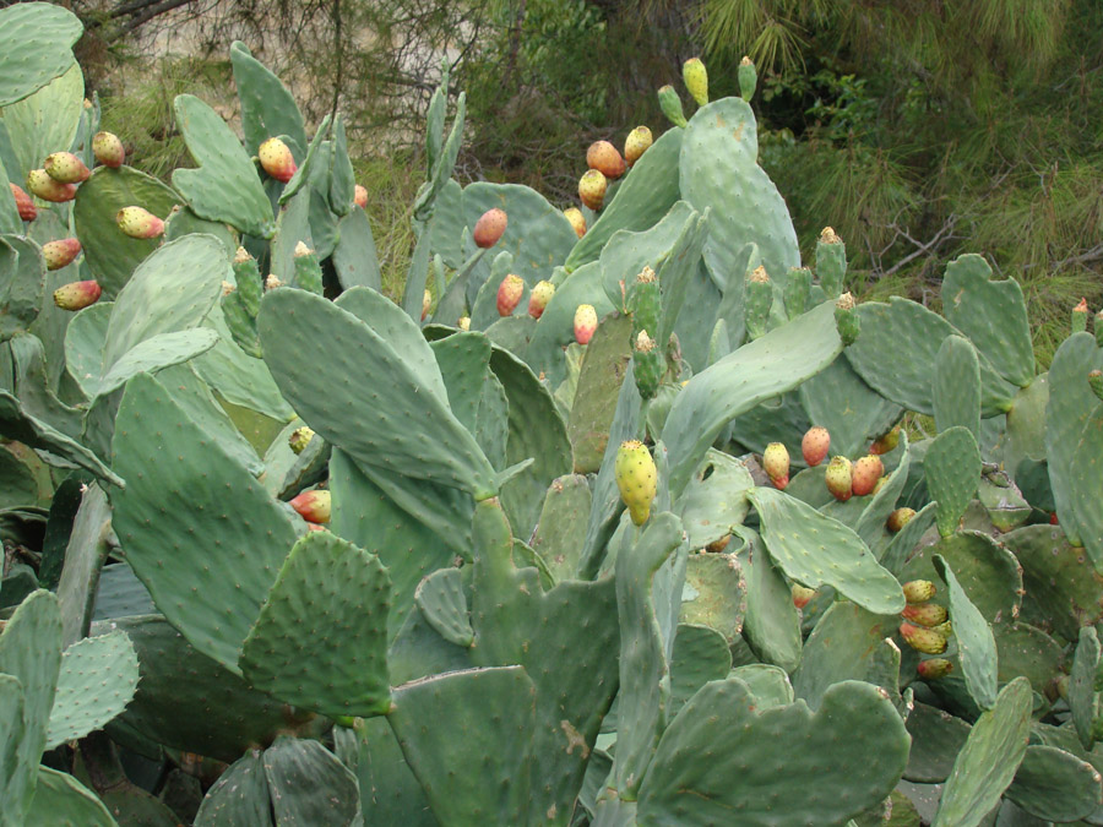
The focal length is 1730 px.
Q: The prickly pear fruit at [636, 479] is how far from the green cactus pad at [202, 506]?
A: I get 0.47 m.
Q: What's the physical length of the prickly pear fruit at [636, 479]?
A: It's about 0.08 m long.
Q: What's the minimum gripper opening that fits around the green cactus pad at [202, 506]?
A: My estimate is 0.16 m.
